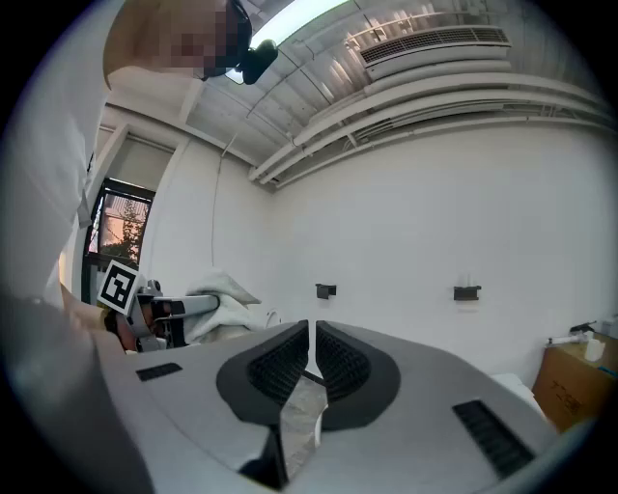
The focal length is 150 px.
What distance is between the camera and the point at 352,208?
4.839 feet

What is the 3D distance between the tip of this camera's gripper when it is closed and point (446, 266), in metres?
1.279

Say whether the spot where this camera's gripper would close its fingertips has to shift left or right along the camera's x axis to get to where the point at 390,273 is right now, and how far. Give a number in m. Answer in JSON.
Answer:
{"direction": "right", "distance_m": 0.677}

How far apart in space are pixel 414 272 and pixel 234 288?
1.238 meters

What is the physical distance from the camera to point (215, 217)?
68.28 inches

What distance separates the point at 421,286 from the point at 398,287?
186 millimetres

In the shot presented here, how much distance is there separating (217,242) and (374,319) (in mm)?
2018

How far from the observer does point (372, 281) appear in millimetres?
1225

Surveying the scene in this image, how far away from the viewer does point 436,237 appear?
0.940 meters

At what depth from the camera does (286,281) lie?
192.6 centimetres

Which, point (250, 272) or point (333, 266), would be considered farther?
point (250, 272)

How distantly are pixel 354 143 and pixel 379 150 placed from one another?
29.1 cm

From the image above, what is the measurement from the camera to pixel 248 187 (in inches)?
84.23

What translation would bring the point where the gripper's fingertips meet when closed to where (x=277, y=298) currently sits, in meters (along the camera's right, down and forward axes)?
(-0.478, 0.672, 1.869)

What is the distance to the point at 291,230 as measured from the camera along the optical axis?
2.038 metres

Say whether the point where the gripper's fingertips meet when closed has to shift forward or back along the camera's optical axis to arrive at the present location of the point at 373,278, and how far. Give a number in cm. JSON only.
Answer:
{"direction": "forward", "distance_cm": 111.6}

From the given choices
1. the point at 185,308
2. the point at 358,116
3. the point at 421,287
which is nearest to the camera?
the point at 185,308

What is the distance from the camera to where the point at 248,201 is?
2.129 meters

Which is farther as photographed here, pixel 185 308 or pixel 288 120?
pixel 288 120

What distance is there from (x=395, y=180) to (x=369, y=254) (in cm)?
76.5

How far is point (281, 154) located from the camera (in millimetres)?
1637

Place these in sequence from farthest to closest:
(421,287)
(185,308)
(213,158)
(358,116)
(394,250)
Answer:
(213,158) → (358,116) → (394,250) → (421,287) → (185,308)

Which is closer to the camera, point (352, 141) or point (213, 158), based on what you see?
point (352, 141)

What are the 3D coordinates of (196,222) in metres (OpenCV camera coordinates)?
(-1.456, -0.322, 1.541)

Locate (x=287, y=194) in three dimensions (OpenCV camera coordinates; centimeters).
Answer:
(-39.9, -87.4, 227.1)

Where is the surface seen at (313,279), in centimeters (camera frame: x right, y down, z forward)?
(1.9, 36.3, 164.5)

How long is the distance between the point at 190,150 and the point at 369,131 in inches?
91.30
